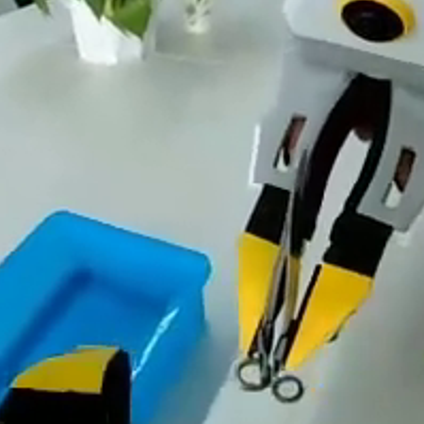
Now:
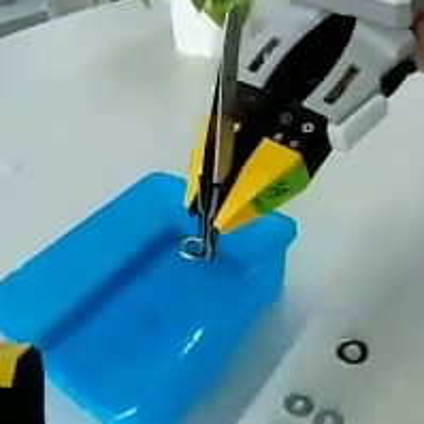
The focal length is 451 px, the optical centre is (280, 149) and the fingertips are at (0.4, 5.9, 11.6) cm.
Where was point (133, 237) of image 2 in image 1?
[41, 288]
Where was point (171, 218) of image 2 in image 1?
[80, 262]
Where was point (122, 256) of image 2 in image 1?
[32, 311]
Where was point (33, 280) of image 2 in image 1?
out of view
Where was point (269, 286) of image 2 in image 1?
[189, 329]
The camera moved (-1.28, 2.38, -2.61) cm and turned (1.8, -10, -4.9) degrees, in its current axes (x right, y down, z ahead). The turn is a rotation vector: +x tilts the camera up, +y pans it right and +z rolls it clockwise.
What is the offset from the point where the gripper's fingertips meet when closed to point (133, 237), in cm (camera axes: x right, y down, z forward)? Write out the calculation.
Same point in image 1: (41, 288)
Lens distortion: too large to triangulate
Depth by eye ~ 30.8 cm
Right of the camera ~ -10.6 cm
Down from the camera ~ 6.3 cm
From the fingertips = (right, down, depth) - fingertips = (-10.6, 6.3, 30.8) - (0.4, 5.9, 11.6) = (-11.0, 0.4, 19.2) cm
Between the fingers? no
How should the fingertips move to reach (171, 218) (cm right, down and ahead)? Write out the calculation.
Same point in image 1: (80, 262)
Lens distortion: too large to triangulate
Depth by eye ~ 33.4 cm
Right of the camera ~ -8.3 cm
Down from the camera ~ 5.2 cm
From the fingertips = (right, down, depth) - fingertips = (-8.3, 5.2, 33.4) - (0.4, 5.9, 11.6) = (-8.7, -0.7, 21.8) cm
Between the fingers? no
